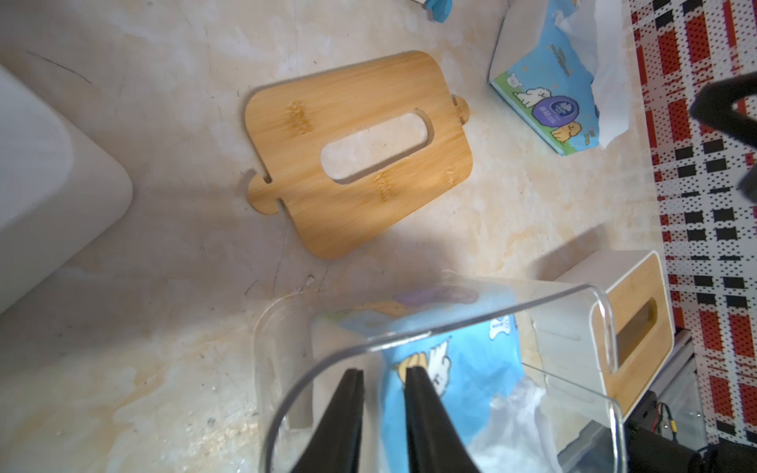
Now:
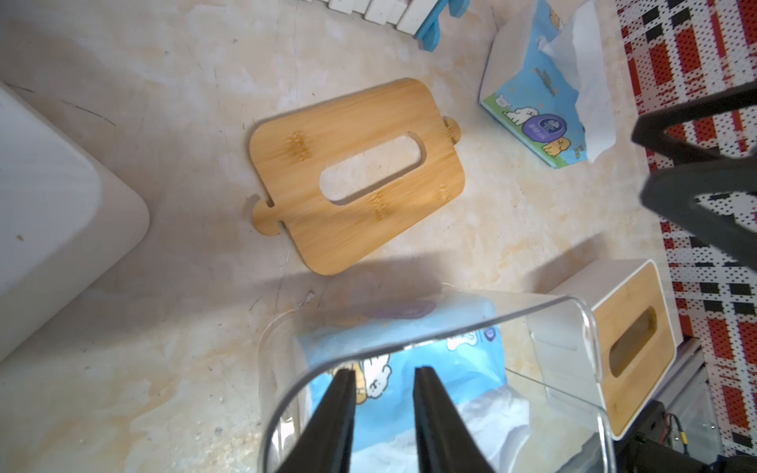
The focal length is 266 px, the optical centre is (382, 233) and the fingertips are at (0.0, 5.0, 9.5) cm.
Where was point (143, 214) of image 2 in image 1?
[126, 185]
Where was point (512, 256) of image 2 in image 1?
[517, 244]
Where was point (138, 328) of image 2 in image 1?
[121, 311]
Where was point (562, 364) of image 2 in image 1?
[565, 354]
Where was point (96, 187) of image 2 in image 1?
[67, 150]
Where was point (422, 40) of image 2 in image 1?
[432, 10]
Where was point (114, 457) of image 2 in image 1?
[97, 449]
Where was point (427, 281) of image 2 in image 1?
[431, 268]
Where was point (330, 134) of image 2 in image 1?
[332, 107]
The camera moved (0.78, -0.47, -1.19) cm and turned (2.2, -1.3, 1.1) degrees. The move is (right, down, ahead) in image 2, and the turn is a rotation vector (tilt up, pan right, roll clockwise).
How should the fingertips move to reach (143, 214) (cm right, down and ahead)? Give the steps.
Match in image 1: (126, 185)
Lens distortion: small, but non-square pixels can throw off triangulation
Depth by eye ~ 14.3 cm
Right of the camera = (x - centre x) * depth / focal length = (143 - 382) * 14.3 / 266 = -12.8 cm
Down from the camera = (y - centre y) * depth / focal length = (214 - 233) * 14.3 / 266 = -1.0 cm
From the fingertips = (right, down, depth) - fingertips = (-12.8, -1.0, 14.3) - (0.0, 5.0, 9.5) = (-12.8, -6.0, 4.8) cm
Would closing now pinch that exact spot? no
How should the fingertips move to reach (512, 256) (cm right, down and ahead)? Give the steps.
Match in image 1: (517, 244)
Lens distortion: small
With the camera's turn undone = (517, 244) rotated by (-2.2, 1.3, -1.1) degrees = (525, 252)
Shift in x = 525 - 512 = 13 px
Pixels from centre = 525 - 382 = 143 px
Depth = (focal length * move right - pixels from centre * move ahead) / shift = (266 * 0.78 - 143 * (-1.19)) / 13 = (207.48 - (-170.17)) / 13 = 377.65 / 13 = 29.0 cm
Right of the camera ~ 14.2 cm
Down from the camera ~ 2.3 cm
From the fingertips = (right, down, depth) - fingertips = (14.2, 2.3, 29.0) - (0.0, 5.0, 9.5) = (14.2, -2.7, 19.5) cm
Would closing now pinch that exact spot? no
